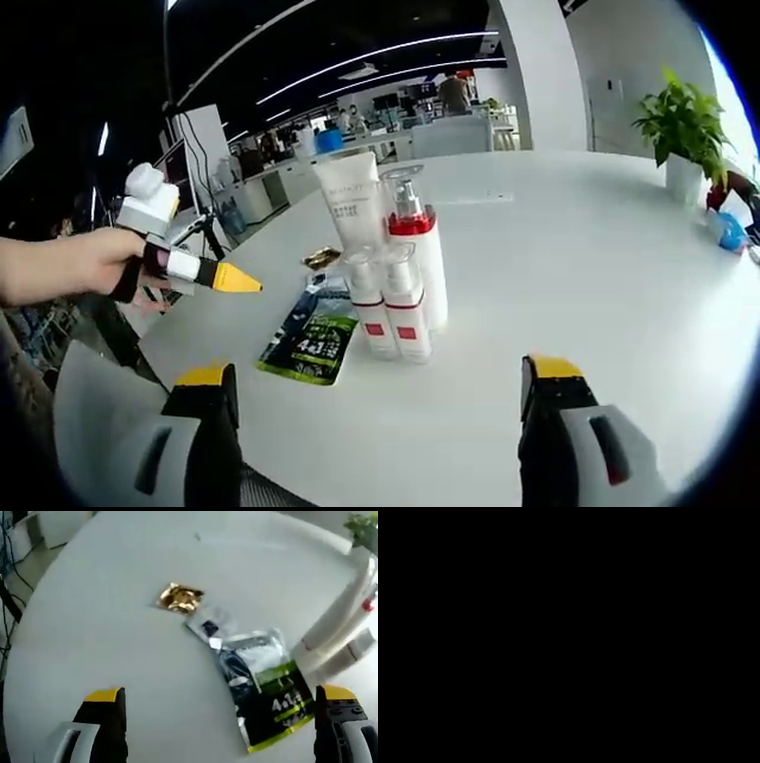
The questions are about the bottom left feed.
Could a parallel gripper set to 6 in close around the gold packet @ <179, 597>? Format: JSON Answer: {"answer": true}
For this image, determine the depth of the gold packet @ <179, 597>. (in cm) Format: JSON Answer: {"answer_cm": 27.4}
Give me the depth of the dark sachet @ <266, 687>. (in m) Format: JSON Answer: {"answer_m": 0.193}
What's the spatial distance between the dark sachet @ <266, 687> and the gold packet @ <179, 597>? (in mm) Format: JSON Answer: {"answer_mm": 191}
